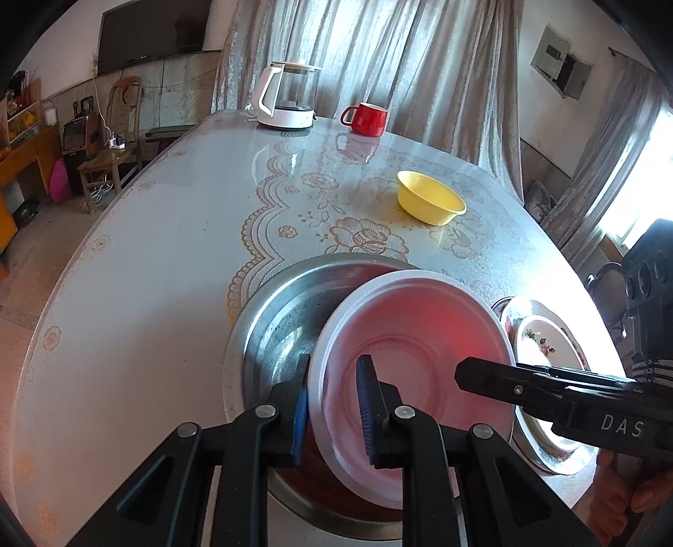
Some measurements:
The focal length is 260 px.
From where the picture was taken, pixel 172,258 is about 206 millimetres away.
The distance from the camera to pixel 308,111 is 484 millimetres.
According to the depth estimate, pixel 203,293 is 193 millimetres from the camera.
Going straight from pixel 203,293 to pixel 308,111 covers 511 millimetres.
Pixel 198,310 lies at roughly 182 millimetres from the camera.
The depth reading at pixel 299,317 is 159 millimetres.
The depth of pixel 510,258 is 374 millimetres.
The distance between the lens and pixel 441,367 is 151 millimetres.
